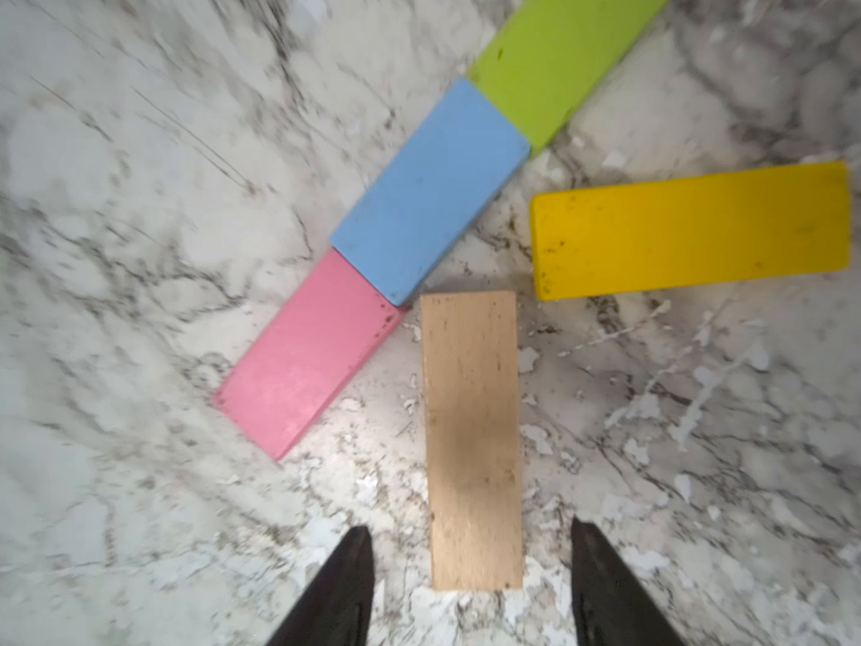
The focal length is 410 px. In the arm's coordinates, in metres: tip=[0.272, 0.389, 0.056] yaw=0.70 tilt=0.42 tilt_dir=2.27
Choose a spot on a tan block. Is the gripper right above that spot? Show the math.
Tan block: pixel (471, 437)
Where the gripper would land: (463, 487)
Offset right in the picture: about 0.003 m
Offset up in the picture: about 0.014 m
Picture right, in the arm's axes = (cos(yaw), sin(yaw)) = (cos(0.70), sin(0.70)) = (0.765, 0.644)
Picture up, in the arm's axes = (-sin(yaw), cos(yaw)) = (-0.644, 0.765)
Move = offset right * picture right + offset up * picture up = 0.003 * (0.765, 0.644) + 0.014 * (-0.644, 0.765) = (-0.007, 0.013) m
Goal = tip + move = (0.272, 0.389) + (-0.007, 0.013) = (0.265, 0.402) m
Length of the move = sqrt((-0.007)^2 + 0.013^2) = 0.015 m
Lined up (within 0.02 m)? 0.015 < 0.02, so yes
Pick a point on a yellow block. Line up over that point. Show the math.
Yellow block: pixel (690, 229)
Where the gripper would land: (463, 487)
Offset right in the picture: about 0.066 m
Offset up in the picture: about 0.074 m
Picture right, in the arm's axes = (cos(yaw), sin(yaw)) = (cos(0.70), sin(0.70)) = (0.765, 0.644)
Picture up, in the arm's axes = (-sin(yaw), cos(yaw)) = (-0.644, 0.765)
Move = offset right * picture right + offset up * picture up = 0.066 * (0.765, 0.644) + 0.074 * (-0.644, 0.765) = (0.003, 0.099) m
Goal = tip + move = (0.272, 0.389) + (0.003, 0.099) = (0.275, 0.488) m
Length of the move = sqrt(0.003^2 + 0.099^2) = 0.099 m
Already lined up (within 0.02 m)? 0.099 >= 0.02, so no
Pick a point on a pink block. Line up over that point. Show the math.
Pink block: pixel (309, 360)
Where the gripper would land: (463, 487)
Offset right in the picture: about -0.046 m
Offset up in the picture: about 0.036 m
Picture right, in the arm's axes = (cos(yaw), sin(yaw)) = (cos(0.70), sin(0.70)) = (0.765, 0.644)
Picture up, in the arm's axes = (-sin(yaw), cos(yaw)) = (-0.644, 0.765)
Move = offset right * picture right + offset up * picture up = -0.046 * (0.765, 0.644) + 0.036 * (-0.644, 0.765) = (-0.058, -0.002) m
Goal = tip + move = (0.272, 0.389) + (-0.058, -0.002) = (0.214, 0.387) m
Length of the move = sqrt((-0.058)^2 + (-0.002)^2) = 0.058 m
Already lined up (within 0.02 m)? 0.058 >= 0.02, so no
